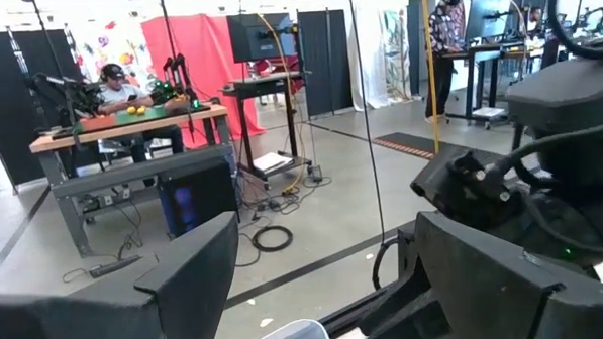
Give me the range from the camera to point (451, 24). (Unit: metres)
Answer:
Roughly 3.979 m from the viewpoint.
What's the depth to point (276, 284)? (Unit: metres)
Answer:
Looks like 1.797 m.
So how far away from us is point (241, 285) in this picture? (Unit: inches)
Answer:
Roughly 71.8 in from the viewpoint.
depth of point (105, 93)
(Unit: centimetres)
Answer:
Estimated at 282.0 cm.
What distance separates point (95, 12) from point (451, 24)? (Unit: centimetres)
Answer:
~411.4 cm
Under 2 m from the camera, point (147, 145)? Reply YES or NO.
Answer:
NO.
